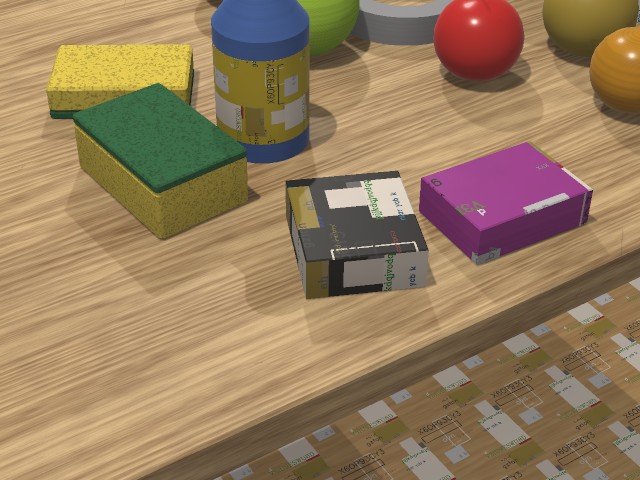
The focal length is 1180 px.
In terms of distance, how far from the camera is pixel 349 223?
2.240 feet

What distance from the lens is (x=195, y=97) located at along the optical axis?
846mm

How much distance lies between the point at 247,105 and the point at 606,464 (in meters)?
1.24

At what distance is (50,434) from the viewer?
590mm

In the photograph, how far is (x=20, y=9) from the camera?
3.123ft

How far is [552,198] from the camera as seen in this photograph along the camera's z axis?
70.6cm

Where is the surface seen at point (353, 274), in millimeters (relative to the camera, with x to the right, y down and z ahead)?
(19, 20, 666)

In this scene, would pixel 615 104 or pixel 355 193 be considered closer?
pixel 355 193

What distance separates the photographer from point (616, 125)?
0.82m

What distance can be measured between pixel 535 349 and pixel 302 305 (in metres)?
1.40

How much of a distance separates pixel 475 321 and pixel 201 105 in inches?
11.20

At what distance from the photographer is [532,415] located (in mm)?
1890

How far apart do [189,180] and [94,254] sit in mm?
72

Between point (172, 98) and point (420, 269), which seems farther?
point (172, 98)

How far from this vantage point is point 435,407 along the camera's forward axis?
6.240 ft

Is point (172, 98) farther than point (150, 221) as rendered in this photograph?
Yes

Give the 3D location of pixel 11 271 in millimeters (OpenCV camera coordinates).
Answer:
(-181, 19, 691)

